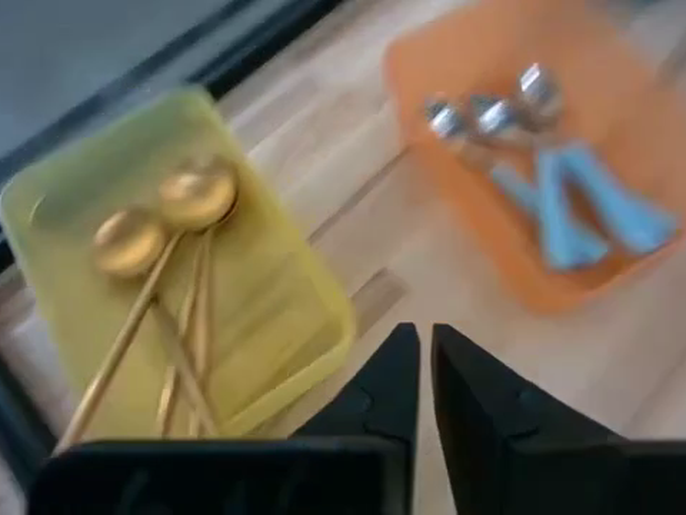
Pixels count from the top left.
Operator: How far from point 678,269 is the translucent orange plastic bin located at 593,158? (in cm) Leave out the unit.
Robot: 8.5
Operator: Find the depth of point 649,378. (in cm) Leave out the unit.
Robot: 24.4
Operator: Not the pixel distance, the real one: how far is point 385,146 from point 153,173? (in cm) Leave out the unit.
Robot: 15.4
Operator: What is the distance between the camera and point 678,269? (in cm) Leave out the unit.
Robot: 26.5
